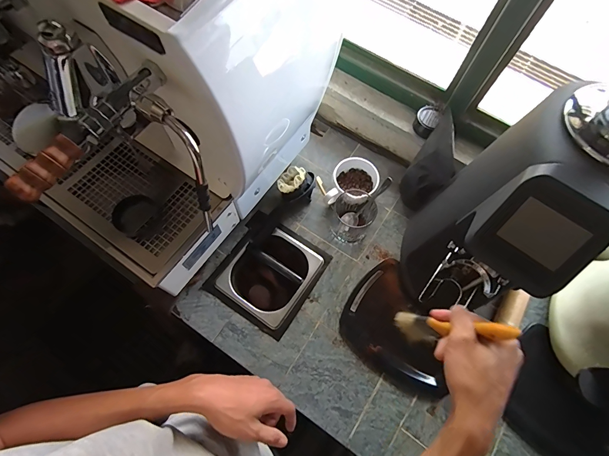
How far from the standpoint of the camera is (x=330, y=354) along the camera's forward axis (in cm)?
62.3

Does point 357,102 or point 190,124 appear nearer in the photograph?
point 190,124

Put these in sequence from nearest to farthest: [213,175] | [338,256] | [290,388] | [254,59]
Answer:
1. [254,59]
2. [213,175]
3. [290,388]
4. [338,256]

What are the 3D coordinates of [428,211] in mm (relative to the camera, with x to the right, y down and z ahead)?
(231, -31, 609)

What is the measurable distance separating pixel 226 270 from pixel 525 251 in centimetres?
51.8

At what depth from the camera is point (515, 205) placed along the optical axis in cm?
34.7

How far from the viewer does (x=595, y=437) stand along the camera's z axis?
0.588 meters

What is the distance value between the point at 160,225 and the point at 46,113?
0.688 ft

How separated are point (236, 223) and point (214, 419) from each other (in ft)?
1.118

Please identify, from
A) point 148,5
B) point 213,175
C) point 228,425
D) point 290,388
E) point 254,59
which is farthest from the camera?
point 290,388

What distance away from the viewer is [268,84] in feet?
1.600

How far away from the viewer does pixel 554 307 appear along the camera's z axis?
0.645 metres

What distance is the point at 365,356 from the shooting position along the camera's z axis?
0.622 m

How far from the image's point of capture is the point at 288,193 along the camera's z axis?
2.300ft

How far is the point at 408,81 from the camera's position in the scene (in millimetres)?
726

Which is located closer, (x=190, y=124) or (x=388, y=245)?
(x=190, y=124)

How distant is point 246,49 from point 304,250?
39.6 cm

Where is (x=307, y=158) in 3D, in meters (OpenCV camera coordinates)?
(0.008, -0.169, 0.801)

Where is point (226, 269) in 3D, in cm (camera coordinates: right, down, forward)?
(-16.1, 8.6, 67.9)

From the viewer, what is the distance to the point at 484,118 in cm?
69.2

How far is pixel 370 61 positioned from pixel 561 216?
52.7 cm

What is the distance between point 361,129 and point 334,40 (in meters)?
0.287

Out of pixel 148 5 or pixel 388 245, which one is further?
pixel 388 245
